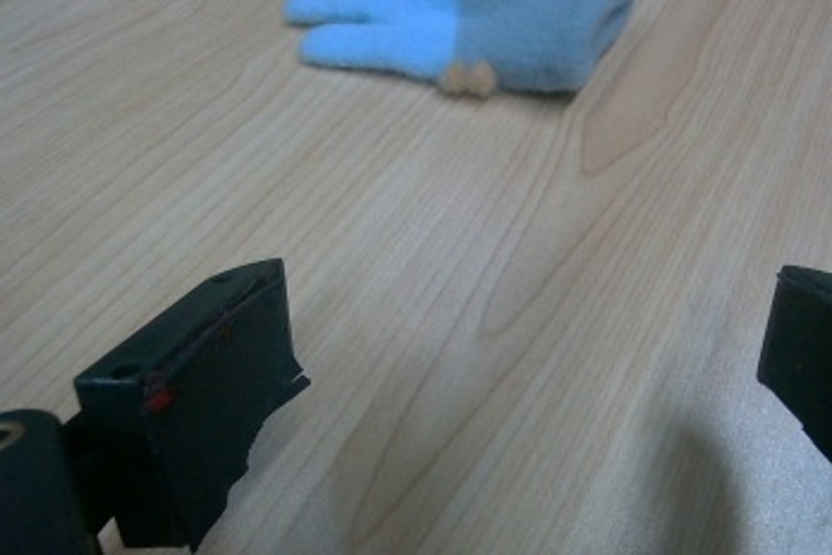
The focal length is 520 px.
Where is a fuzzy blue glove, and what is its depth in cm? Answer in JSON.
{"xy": [476, 34], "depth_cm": 16.8}
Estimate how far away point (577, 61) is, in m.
0.157
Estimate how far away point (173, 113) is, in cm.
17.5
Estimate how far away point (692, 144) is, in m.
0.154
